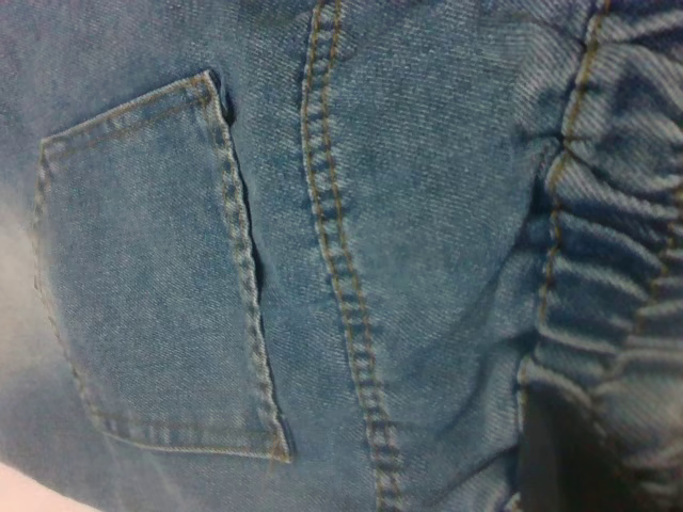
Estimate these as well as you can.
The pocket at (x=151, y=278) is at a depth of 0.22 m.
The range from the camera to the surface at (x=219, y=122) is 0.19 m.
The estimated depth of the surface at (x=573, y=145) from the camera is 0.13 m.
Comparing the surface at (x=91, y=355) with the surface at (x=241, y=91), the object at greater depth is the surface at (x=91, y=355).
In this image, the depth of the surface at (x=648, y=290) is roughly 0.13 m.
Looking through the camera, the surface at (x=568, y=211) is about 0.13 m away.
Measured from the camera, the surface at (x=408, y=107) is 0.15 m away.
